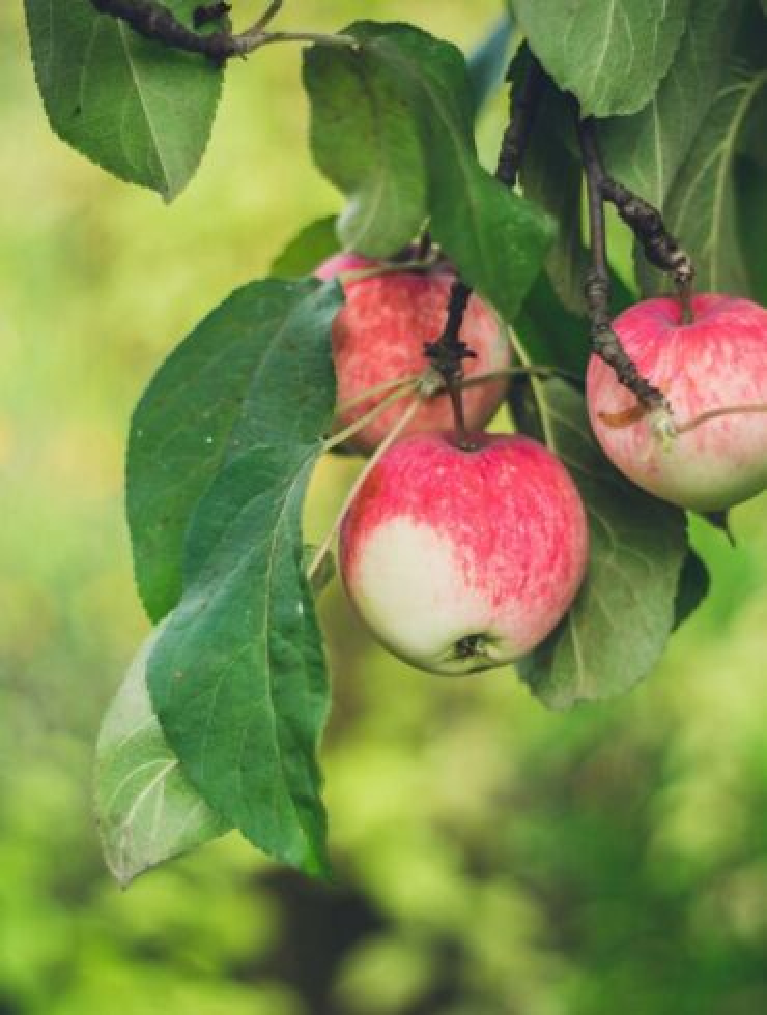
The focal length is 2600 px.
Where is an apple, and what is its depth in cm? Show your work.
Location: (463, 549)
Endpoints: (361, 616), (571, 479)
Apparent size = sqrt((571 - 361)^2 + (616 - 479)^2) = 251 px
Real size: about 6.8 cm
Distance = focal length * real size / apparent size = 2600 * 6.8 / 251 = 70.4 cm
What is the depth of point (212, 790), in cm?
64.6
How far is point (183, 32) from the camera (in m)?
0.67
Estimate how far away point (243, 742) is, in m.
0.64
